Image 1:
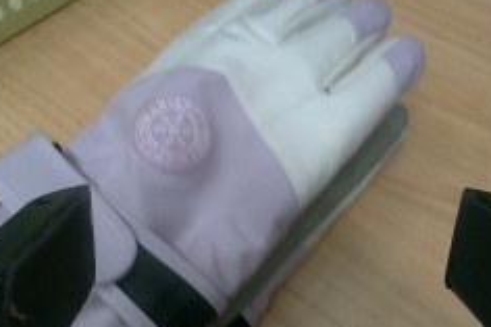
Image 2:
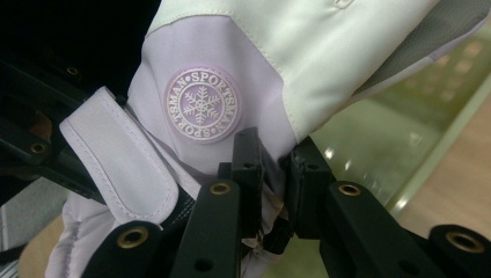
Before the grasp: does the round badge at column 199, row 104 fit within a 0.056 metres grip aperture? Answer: yes
